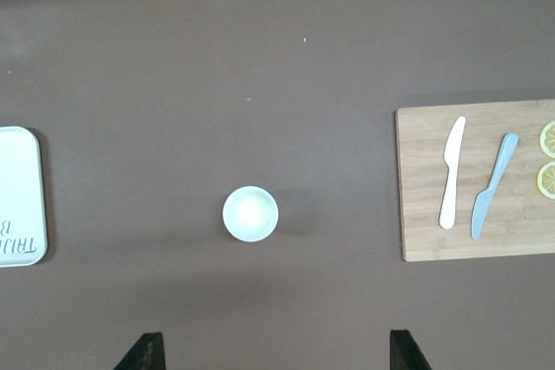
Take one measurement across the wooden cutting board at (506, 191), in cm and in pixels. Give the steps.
Real size ≈ 23.6 cm
Edges: (502, 102), (510, 254)
Size in pixels = √((510 - 502)² + (254 - 102)²) = 152 px
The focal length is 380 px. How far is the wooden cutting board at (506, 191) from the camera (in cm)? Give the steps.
Depth = focal length · real size / size in pixels = 380 · 23.6 / 152 = 59.0 cm
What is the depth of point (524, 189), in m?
0.59
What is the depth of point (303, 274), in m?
0.61
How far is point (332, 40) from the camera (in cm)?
59.7
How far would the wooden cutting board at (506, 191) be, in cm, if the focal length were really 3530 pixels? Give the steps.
Depth = focal length · real size / size in pixels = 3530 · 23.6 / 152 = 548.1 cm
